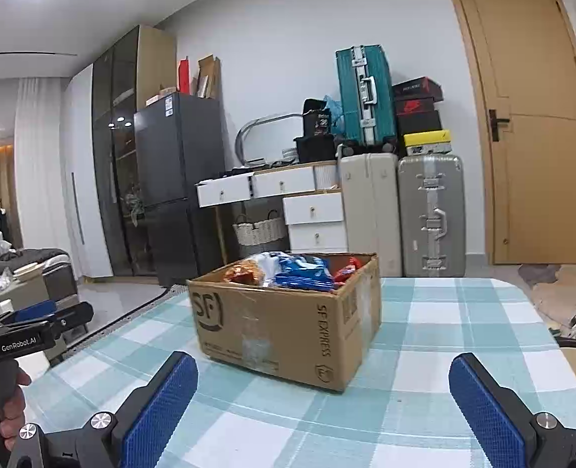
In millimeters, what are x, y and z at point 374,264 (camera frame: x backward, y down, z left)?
(-361, 36, -104)

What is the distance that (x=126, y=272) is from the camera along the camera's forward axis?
8.999 feet

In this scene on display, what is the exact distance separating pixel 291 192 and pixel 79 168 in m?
2.559

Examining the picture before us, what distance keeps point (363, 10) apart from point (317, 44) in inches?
17.62

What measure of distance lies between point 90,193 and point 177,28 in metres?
1.893

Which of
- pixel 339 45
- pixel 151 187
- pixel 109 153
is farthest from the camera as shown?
pixel 109 153

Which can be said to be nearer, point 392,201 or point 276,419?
point 276,419

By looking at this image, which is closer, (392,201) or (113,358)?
(113,358)

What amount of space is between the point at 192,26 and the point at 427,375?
328.7 cm

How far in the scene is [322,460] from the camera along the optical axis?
0.189 m

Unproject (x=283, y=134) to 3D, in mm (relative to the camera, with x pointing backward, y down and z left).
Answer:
(-2197, -740, 47)

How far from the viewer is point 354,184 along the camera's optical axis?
5.323ft

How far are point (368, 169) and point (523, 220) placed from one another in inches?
46.80

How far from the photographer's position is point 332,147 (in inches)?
68.66

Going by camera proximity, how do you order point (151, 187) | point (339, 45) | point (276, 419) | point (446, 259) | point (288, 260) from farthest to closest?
point (151, 187), point (339, 45), point (446, 259), point (288, 260), point (276, 419)

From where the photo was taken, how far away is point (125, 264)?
2719mm

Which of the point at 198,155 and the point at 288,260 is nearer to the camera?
the point at 288,260

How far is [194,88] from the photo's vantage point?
7.896 feet

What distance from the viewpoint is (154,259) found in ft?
7.841

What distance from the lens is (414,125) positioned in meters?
1.552

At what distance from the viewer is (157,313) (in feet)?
1.859

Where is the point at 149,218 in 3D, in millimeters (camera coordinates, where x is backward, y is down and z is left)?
(-2318, -148, 1129)

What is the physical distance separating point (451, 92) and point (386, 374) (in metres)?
2.062
